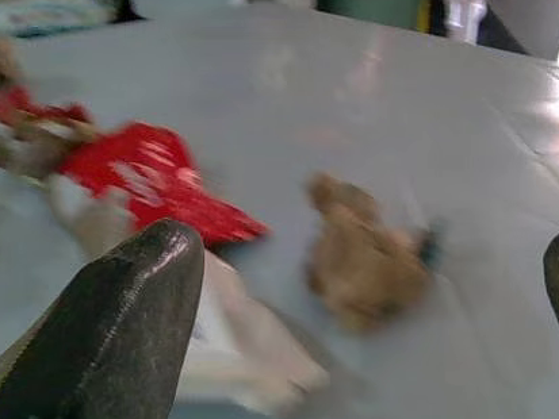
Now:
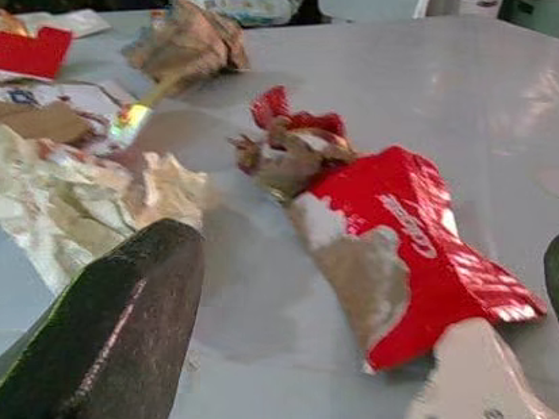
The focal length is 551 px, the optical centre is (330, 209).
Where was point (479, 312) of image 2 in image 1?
hidden
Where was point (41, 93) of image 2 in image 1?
out of view
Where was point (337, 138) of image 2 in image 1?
[79, 123]
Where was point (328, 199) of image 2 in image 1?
[71, 175]
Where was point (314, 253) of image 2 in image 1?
[63, 222]
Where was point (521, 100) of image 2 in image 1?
[288, 72]
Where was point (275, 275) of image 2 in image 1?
[26, 246]
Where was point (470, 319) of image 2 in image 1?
hidden
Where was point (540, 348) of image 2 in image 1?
[257, 258]
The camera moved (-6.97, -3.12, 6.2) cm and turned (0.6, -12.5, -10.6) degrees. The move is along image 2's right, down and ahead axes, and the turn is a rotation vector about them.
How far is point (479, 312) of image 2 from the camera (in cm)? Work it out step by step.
Same point in image 1: hidden, so can't triangulate
Depth by eye ≈ 21.9 cm
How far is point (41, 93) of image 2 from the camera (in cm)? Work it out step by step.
Same point in image 1: out of view, so can't triangulate
Depth by eye ≈ 35.4 cm
